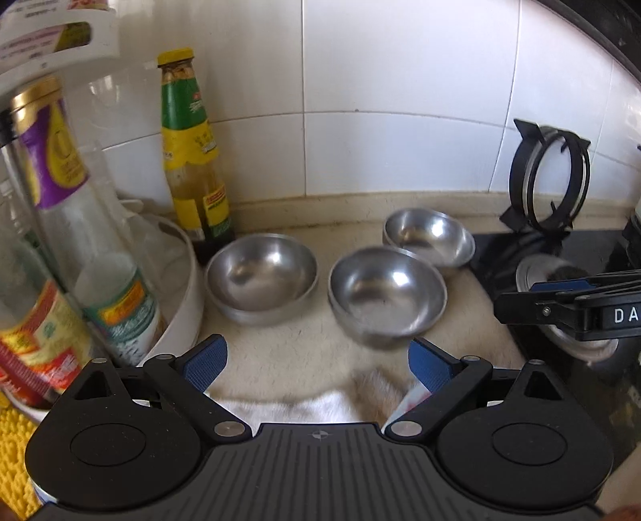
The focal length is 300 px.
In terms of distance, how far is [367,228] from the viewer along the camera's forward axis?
0.433m

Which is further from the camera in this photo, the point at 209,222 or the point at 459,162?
the point at 459,162

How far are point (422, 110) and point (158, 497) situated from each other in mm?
444

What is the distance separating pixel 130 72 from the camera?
0.827ft

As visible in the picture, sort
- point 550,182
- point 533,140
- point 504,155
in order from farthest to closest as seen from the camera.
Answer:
point 550,182, point 504,155, point 533,140

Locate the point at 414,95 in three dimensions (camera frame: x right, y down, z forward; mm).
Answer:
(127, -234, 335)

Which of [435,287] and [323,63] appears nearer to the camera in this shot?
[435,287]

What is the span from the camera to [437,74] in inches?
12.42

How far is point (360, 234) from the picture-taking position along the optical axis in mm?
421

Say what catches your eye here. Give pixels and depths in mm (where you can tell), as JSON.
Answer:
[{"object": "yellow-capped sauce bottle", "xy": [192, 160], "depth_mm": 276}, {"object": "white cloth", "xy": [305, 405], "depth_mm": 235}, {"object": "pot-support ring", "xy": [549, 180]}]

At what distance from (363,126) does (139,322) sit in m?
0.344

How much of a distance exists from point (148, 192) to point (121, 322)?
0.832 feet

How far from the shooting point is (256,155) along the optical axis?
0.367 m

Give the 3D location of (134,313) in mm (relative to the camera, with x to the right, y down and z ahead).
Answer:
(-138, 32, 192)

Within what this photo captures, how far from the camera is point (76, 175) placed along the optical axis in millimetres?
126

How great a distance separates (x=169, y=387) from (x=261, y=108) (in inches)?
13.54

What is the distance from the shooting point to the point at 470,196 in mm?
443

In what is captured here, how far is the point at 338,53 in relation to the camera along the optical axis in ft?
0.951
